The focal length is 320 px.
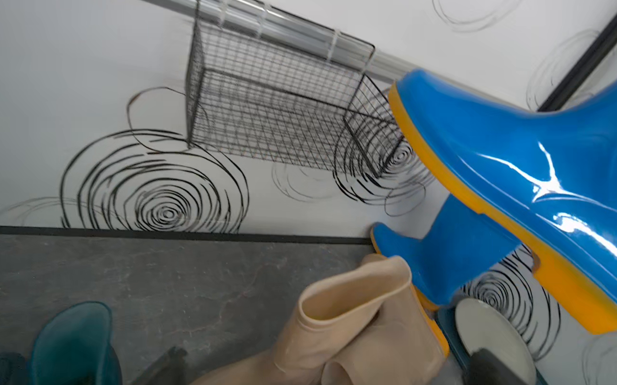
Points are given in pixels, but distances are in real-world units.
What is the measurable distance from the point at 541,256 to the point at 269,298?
0.478 m

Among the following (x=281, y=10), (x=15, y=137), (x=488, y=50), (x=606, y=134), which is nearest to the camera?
(x=606, y=134)

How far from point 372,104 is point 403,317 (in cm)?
38.8

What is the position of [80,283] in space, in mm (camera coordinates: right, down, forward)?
(-345, 129, 519)

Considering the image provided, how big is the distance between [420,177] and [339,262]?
0.934 feet

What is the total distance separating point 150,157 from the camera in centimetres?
56.8

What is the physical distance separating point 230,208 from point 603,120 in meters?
0.609

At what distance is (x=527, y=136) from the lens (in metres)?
0.220

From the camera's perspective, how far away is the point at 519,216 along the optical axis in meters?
0.224

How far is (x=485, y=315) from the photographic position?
781 mm

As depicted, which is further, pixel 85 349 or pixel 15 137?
pixel 15 137

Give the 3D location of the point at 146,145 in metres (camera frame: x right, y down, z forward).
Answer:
(-0.268, -0.076, 0.553)

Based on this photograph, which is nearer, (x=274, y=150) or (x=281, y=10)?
(x=281, y=10)

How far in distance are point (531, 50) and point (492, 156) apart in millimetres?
566

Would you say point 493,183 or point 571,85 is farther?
point 571,85

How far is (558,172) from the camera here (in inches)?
8.52

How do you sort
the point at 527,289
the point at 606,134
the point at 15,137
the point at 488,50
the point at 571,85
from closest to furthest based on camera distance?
the point at 606,134
the point at 15,137
the point at 488,50
the point at 571,85
the point at 527,289

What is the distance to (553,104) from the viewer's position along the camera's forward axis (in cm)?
71.2

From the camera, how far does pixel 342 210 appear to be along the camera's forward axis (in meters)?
0.793

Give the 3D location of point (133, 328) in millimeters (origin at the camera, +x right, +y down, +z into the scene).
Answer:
(-255, 187, 502)

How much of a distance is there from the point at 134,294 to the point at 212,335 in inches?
5.44

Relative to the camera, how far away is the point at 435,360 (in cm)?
59.7

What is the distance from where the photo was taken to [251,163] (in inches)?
25.03
